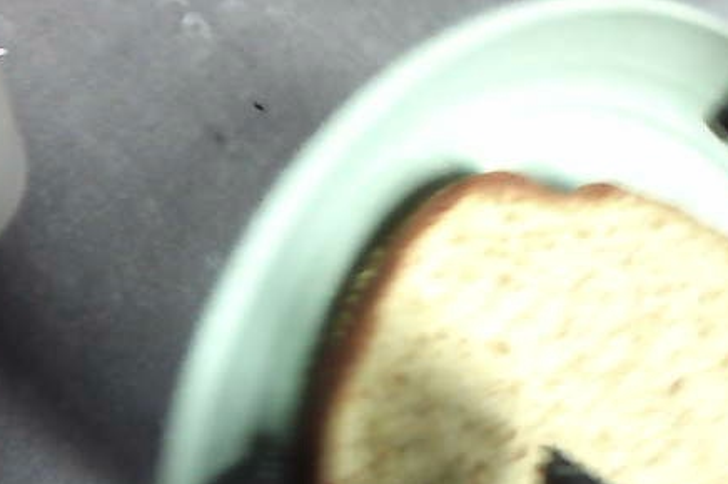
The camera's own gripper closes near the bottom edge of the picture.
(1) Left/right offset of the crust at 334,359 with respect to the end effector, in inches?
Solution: That's 0.6 in left.
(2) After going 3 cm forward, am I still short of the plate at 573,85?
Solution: yep
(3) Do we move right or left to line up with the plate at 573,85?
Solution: right
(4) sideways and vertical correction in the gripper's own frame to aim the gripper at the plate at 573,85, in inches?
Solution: Move the gripper 1.3 in right and 2.4 in up.
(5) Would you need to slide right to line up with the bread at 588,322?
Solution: yep
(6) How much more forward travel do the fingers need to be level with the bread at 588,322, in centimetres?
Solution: That'd be 2.6 cm.
